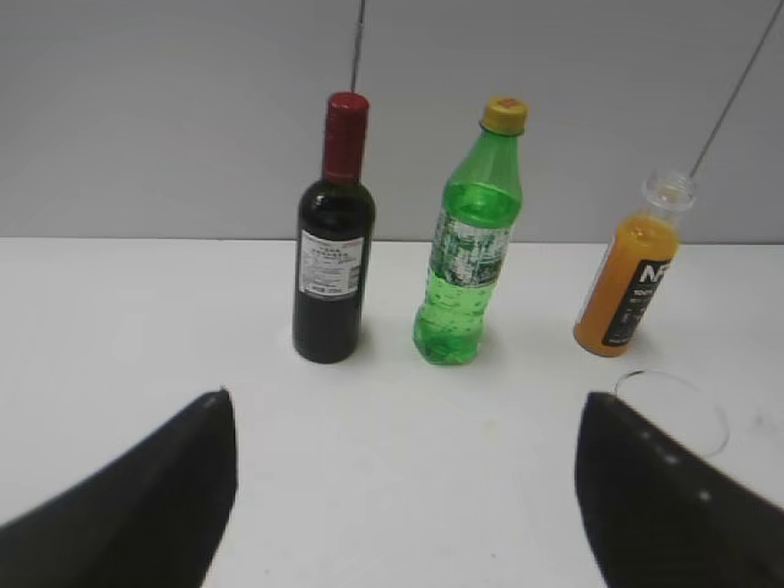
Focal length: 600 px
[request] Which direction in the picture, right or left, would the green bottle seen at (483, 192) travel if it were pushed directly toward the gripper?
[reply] left
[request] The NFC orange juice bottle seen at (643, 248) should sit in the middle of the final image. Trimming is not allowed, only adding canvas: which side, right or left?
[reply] right
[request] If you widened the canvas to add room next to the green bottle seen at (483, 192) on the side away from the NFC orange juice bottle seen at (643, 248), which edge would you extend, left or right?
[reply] left
